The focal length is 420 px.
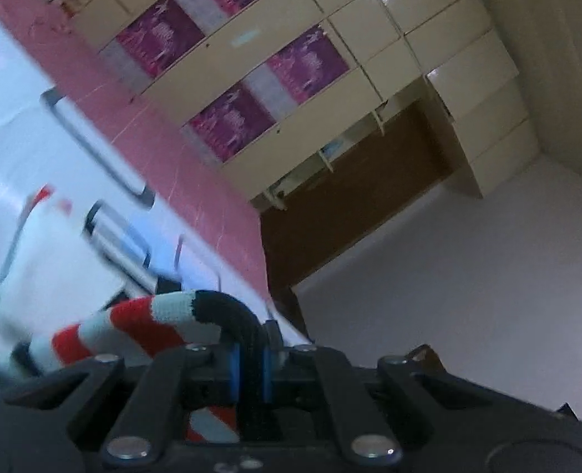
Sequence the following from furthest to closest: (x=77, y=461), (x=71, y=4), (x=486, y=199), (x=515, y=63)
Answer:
1. (x=486, y=199)
2. (x=515, y=63)
3. (x=71, y=4)
4. (x=77, y=461)

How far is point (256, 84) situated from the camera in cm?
255.8

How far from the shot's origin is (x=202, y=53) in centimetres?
238.3

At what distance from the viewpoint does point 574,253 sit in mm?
2471

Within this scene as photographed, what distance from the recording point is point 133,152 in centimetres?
135.6

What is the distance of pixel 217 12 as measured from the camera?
89.33 inches

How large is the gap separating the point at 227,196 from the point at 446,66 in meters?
1.91

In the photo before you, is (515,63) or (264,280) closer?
(264,280)

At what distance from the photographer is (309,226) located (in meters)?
3.66

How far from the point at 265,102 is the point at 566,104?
7.467ft

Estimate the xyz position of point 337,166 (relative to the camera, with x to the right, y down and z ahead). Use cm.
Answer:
(39.1, -58.1, 340.3)

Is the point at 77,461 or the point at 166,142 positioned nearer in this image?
the point at 77,461

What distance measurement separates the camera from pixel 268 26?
2.38 metres

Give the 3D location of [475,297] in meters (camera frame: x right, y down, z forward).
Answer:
(1.349, 0.439, 2.778)

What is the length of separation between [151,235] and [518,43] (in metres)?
3.09

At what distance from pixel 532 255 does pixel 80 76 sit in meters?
3.04

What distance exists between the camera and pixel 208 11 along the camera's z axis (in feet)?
7.39

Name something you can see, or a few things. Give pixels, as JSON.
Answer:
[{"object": "striped knit cuff", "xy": [157, 326]}]
